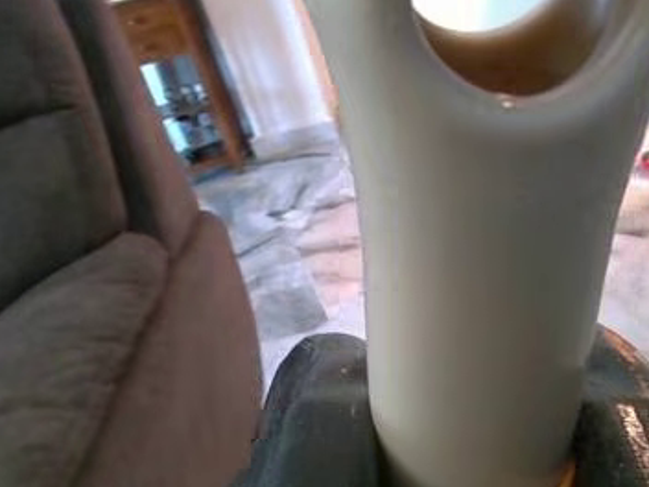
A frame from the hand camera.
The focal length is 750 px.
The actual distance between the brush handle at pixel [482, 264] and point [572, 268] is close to 8 millimetres.
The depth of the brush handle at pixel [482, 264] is 58 millimetres.
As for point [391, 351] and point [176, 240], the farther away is point [176, 240].
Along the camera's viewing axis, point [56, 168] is 965 millimetres out.
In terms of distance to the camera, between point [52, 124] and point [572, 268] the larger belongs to point [52, 124].
